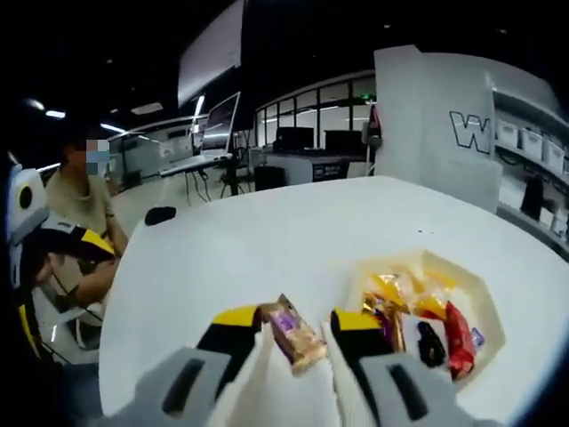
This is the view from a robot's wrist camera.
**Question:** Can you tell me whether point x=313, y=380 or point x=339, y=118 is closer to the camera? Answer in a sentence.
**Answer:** Between point x=339, y=118 and point x=313, y=380, the nearer to the camera turns out to be point x=313, y=380.

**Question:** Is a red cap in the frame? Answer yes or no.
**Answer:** no

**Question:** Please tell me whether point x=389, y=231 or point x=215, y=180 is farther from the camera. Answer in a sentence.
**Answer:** Of point x=389, y=231 and point x=215, y=180, the one with the larger depth is point x=215, y=180.

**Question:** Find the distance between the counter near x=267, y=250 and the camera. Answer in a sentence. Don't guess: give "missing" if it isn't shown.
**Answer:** In this image, the depth of the counter near x=267, y=250 is roughly 0.303 metres.

